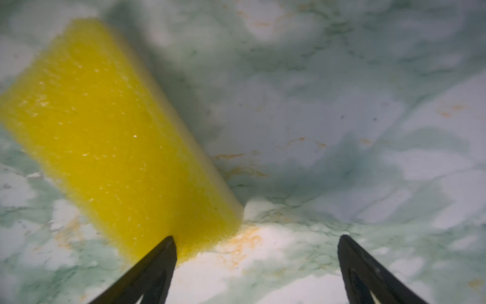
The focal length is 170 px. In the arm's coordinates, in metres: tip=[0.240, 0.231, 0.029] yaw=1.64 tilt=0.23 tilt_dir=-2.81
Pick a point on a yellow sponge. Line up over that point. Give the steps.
Yellow sponge: at (86, 112)
Where the gripper would land: (256, 220)
Offset right in the image ≈ -0.083 m
Offset up in the image ≈ 0.067 m
Image right, in the arm's axes = (cos(yaw), sin(yaw)) = (cos(1.64), sin(1.64)) = (-0.069, 0.998)
Image up, in the arm's axes = (-sin(yaw), cos(yaw)) = (-0.998, -0.069)
Move = offset right × image right + offset up × image up = -0.083 × (-0.069, 0.998) + 0.067 × (-0.998, -0.069) = (-0.061, -0.087) m
Goal = tip + move = (0.240, 0.231) + (-0.061, -0.087) = (0.179, 0.144) m
Length of the move = √((-0.061)² + (-0.087)²) = 0.106 m
Already lined up (within 0.02 m)? 0.106 ≥ 0.02, so no
